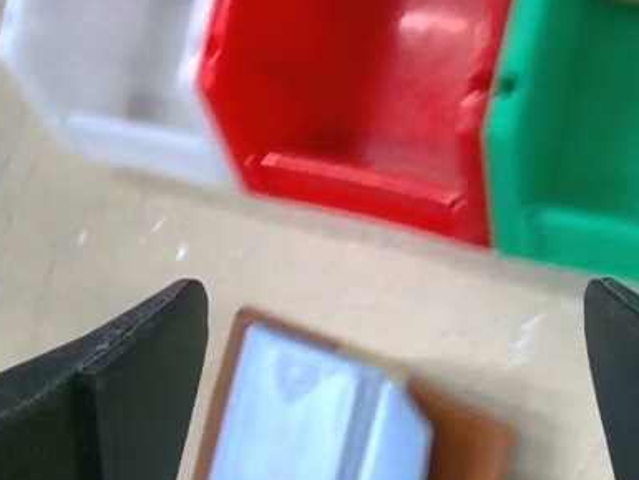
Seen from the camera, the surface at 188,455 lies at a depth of 15.1 inches.
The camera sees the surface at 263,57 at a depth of 12.1 inches.
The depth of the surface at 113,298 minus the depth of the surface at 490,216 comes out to 5.9 inches.
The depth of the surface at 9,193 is 18.0 inches.
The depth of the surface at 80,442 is 3.7 inches.
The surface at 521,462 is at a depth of 11.8 inches.
